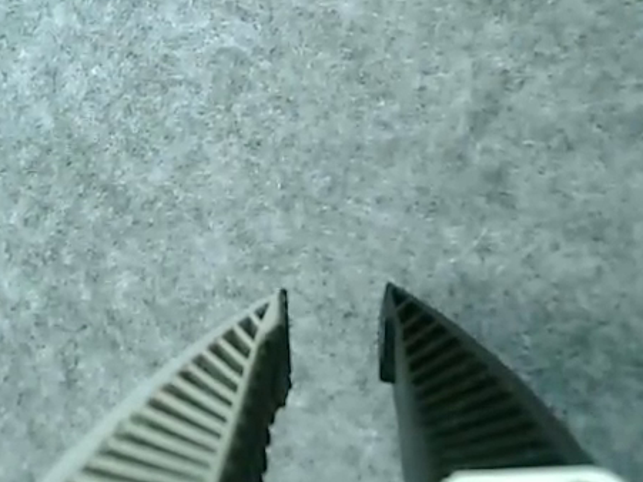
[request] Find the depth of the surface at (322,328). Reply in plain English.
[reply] 15.7 cm.
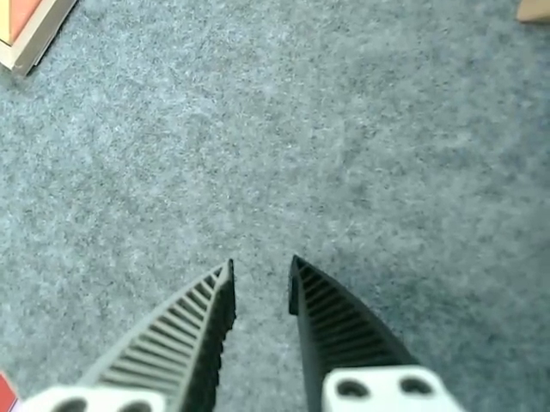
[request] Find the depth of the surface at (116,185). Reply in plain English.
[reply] 18.3 cm.
